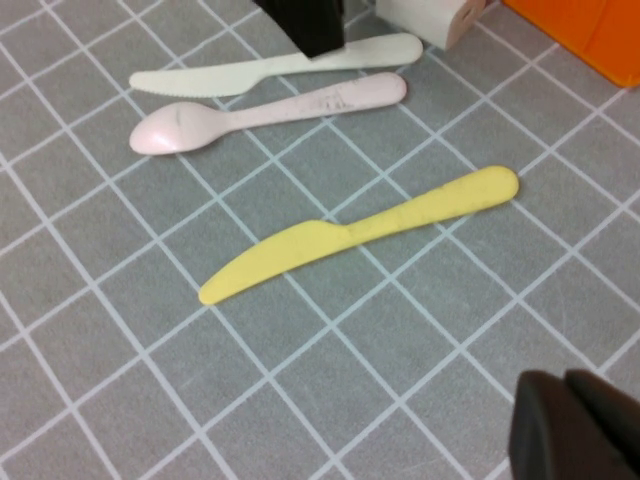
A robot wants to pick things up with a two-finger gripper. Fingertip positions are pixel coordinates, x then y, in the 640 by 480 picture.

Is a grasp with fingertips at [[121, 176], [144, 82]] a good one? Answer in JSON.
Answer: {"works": false, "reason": "slips"}

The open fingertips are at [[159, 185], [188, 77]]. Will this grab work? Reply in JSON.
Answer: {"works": true}

